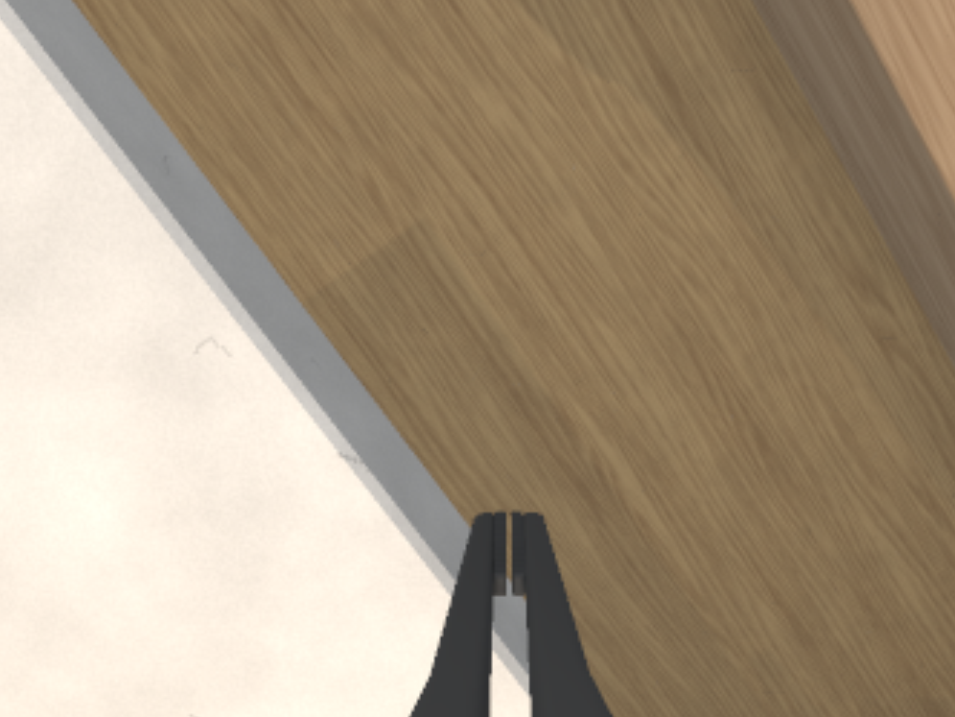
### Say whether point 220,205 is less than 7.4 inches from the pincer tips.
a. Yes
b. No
a.

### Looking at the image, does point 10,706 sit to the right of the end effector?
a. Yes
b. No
b.

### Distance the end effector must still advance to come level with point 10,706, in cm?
0.6 centimetres

